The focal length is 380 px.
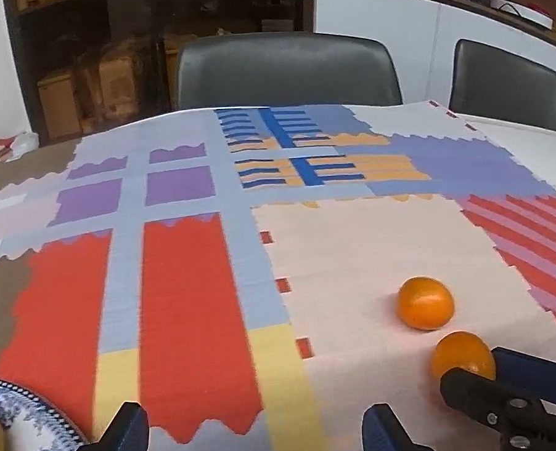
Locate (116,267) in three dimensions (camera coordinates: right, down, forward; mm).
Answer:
(-110, 25, 243)

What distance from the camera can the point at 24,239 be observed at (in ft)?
0.90

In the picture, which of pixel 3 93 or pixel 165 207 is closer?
pixel 165 207

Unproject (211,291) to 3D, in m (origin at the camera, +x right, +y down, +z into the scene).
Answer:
(-0.041, 0.040, 0.225)

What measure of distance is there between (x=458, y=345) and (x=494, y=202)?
24.0cm

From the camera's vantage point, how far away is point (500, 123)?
589mm

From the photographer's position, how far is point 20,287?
0.742ft

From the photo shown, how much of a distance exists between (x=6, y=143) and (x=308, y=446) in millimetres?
1377

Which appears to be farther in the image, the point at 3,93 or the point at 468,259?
the point at 3,93

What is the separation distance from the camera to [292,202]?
0.31 m

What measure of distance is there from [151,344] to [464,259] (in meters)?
0.23

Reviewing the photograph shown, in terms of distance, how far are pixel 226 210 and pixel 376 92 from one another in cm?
41.9

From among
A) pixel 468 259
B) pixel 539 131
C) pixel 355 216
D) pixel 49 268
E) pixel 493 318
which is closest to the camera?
pixel 493 318

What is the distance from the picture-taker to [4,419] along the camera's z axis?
0.440 ft

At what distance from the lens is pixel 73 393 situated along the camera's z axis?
0.530ft

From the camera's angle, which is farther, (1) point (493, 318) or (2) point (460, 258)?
(2) point (460, 258)

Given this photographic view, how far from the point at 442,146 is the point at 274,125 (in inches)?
8.37

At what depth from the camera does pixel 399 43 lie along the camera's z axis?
991 mm

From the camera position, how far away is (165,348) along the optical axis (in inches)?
7.43

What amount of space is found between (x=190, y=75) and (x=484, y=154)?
16.38 inches

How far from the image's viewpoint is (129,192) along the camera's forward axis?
327 millimetres

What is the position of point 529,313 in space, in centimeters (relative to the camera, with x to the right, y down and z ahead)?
(17.9, 5.1, 22.0)

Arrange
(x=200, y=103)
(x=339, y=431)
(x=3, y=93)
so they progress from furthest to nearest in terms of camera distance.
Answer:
1. (x=3, y=93)
2. (x=200, y=103)
3. (x=339, y=431)
